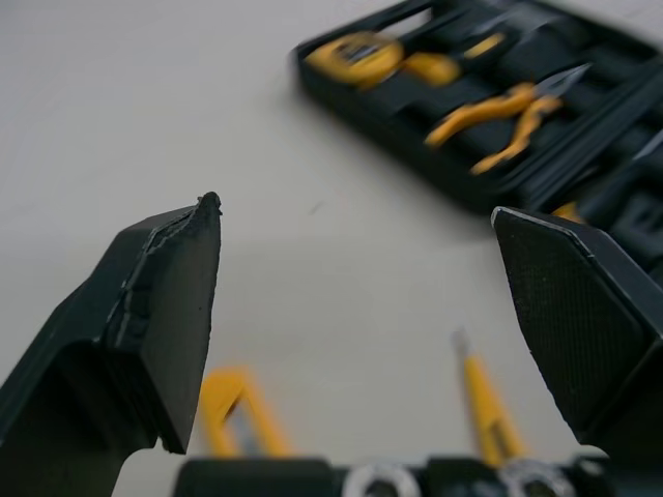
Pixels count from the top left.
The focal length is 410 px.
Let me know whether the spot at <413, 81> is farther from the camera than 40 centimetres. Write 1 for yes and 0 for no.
0
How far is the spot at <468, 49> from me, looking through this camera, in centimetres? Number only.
31.6
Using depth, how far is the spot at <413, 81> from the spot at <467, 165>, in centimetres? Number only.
8.8
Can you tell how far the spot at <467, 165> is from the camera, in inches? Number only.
9.7
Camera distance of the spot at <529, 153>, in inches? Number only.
9.9
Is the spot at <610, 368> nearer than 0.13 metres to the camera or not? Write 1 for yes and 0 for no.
1
